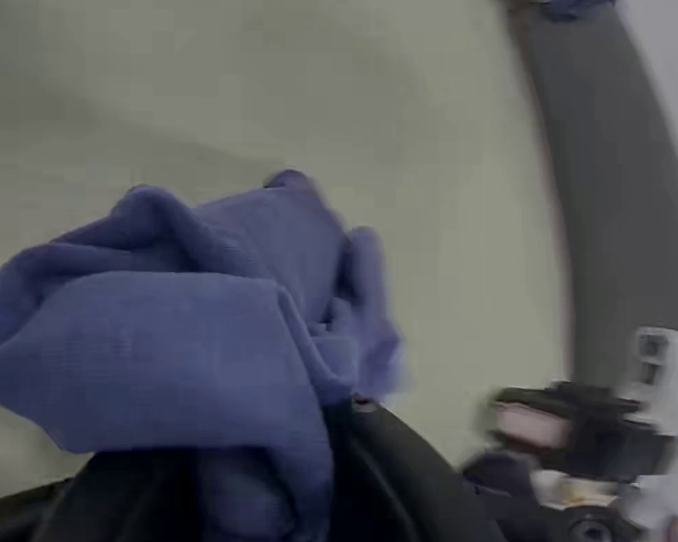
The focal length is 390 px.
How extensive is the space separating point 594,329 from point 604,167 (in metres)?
0.53

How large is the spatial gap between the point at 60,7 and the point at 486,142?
709 millimetres

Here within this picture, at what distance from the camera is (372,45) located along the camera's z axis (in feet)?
1.30

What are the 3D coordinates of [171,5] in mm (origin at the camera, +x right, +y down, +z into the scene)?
(-105, -173, 201)

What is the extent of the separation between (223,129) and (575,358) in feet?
4.27

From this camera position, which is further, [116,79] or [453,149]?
[453,149]

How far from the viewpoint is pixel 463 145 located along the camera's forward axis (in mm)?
583

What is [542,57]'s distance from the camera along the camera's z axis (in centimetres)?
129.2

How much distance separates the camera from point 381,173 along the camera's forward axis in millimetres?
374

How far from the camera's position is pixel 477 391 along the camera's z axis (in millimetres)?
544

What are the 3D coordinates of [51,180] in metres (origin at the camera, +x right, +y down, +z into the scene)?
(-0.135, -0.040, 0.148)

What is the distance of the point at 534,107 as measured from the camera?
1312 millimetres

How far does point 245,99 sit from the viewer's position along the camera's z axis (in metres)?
0.25

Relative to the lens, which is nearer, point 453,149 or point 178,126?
point 178,126

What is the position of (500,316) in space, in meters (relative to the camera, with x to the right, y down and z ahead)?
(0.274, 0.083, 0.644)

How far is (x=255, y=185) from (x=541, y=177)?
48.28 inches

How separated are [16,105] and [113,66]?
62mm

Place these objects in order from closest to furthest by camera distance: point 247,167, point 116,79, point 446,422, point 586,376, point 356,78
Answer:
1. point 116,79
2. point 247,167
3. point 356,78
4. point 446,422
5. point 586,376

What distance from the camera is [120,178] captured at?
0.18 m

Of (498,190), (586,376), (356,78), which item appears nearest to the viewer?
(356,78)

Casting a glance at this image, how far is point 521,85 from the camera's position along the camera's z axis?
4.123 ft

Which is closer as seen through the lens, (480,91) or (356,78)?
(356,78)

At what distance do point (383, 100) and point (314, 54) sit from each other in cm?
11.0
